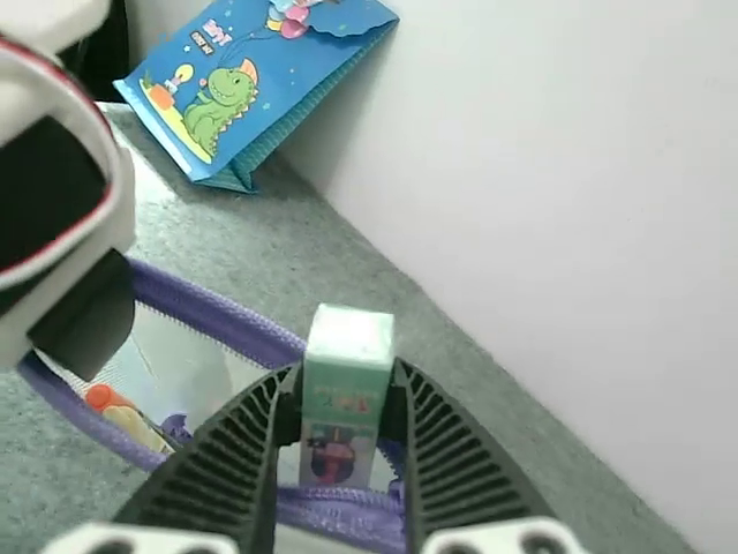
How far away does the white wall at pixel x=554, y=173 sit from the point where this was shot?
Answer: ~16.7 in
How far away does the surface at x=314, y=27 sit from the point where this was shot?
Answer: ~20.3 in
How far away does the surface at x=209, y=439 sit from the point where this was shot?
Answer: ~3.8 in
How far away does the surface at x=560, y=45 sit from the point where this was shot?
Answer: ~15.6 in
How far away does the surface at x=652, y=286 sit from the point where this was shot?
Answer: ~15.9 in
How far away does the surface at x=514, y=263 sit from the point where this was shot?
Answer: ~18.5 in
